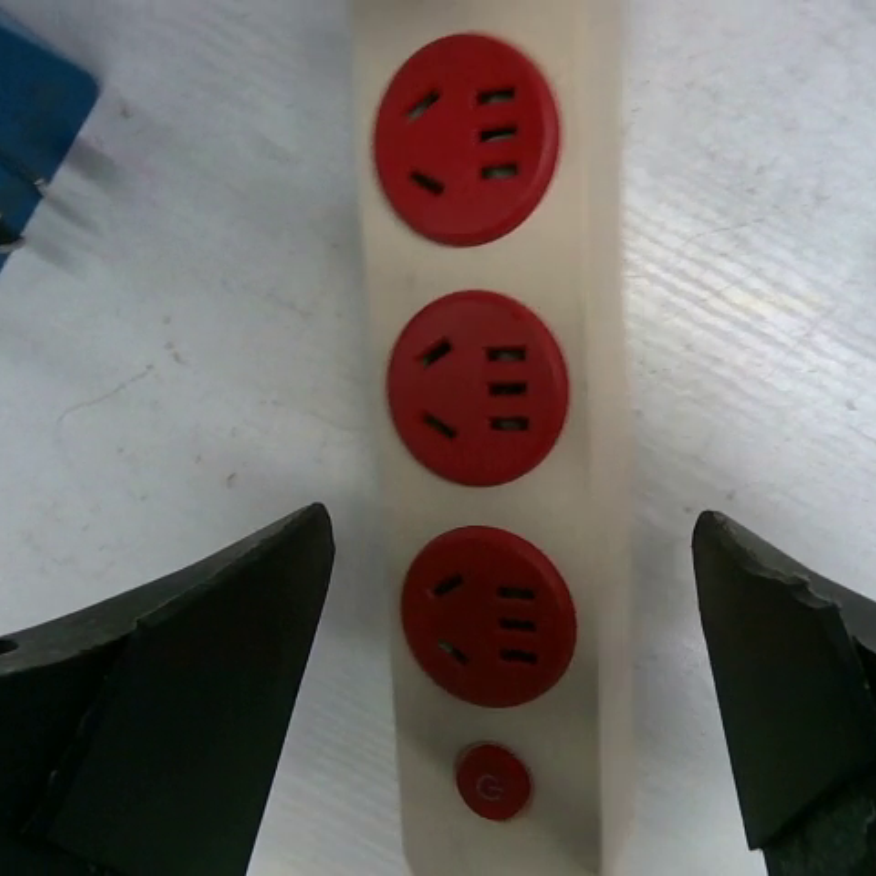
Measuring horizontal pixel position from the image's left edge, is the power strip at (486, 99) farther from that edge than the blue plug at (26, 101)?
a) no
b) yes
b) yes
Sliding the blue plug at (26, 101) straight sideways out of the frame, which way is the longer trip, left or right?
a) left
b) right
b) right
